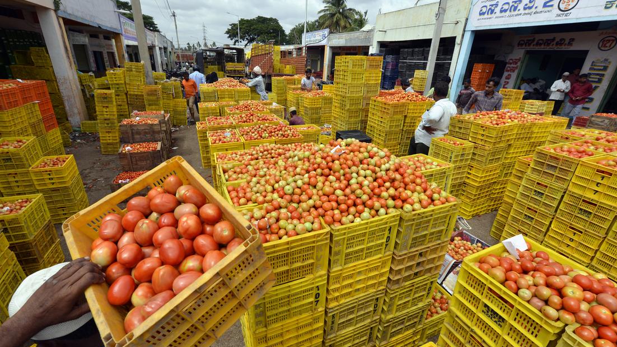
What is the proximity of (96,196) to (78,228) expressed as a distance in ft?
20.4

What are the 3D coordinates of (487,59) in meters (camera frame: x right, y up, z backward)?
(11.11, 7.12, -16.73)

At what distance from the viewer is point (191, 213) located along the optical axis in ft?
6.88

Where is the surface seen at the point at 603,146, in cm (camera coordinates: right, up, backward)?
(586, 53, -543)

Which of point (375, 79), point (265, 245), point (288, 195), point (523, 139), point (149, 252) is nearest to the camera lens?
point (149, 252)

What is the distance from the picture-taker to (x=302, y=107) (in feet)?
40.5

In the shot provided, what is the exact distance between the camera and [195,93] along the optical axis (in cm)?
1422

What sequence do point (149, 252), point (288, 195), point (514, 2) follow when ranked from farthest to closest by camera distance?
point (514, 2) → point (288, 195) → point (149, 252)

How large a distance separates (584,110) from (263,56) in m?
25.8

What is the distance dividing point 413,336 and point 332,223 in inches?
93.1

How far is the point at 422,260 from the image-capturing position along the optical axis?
10.7 feet

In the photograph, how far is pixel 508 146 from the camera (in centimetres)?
626

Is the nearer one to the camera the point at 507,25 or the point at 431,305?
the point at 431,305

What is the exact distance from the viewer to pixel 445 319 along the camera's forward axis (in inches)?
115

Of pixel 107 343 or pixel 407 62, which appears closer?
pixel 107 343

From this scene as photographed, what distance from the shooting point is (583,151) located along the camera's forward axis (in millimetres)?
4885

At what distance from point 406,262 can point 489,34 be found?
777 inches

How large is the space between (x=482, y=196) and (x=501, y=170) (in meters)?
0.76

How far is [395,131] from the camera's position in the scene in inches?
335

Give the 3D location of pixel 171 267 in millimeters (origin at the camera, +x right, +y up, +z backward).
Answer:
(-925, -630, -1743)

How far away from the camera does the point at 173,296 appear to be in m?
1.59

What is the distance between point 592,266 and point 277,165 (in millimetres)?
5452

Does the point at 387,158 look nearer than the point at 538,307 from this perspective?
No
